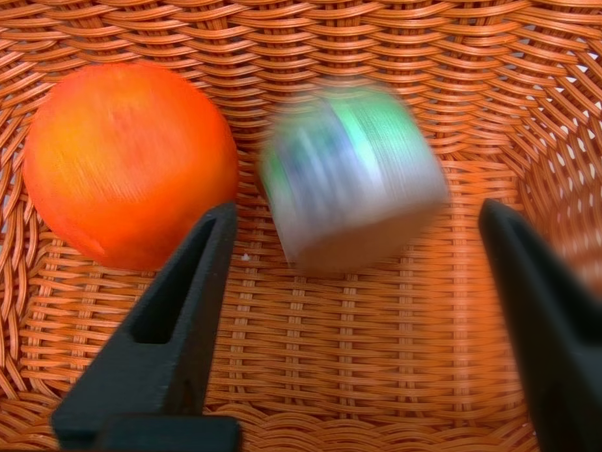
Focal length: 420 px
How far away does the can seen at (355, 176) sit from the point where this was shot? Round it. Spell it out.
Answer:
Fifteen centimetres.
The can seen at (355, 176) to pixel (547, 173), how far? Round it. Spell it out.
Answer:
Ten centimetres.
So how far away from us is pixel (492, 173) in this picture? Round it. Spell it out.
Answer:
Twenty centimetres.
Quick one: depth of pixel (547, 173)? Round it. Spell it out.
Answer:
Eighteen centimetres.
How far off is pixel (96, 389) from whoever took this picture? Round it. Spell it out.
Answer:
Seven centimetres.
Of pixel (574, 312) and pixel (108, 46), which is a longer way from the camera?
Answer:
Pixel (108, 46).
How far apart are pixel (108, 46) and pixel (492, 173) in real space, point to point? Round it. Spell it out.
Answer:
Eighteen centimetres.
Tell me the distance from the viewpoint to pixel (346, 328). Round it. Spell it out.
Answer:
Nineteen centimetres.
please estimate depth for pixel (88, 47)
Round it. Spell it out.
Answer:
Eighteen centimetres.
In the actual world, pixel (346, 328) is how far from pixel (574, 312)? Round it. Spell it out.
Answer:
Eleven centimetres.
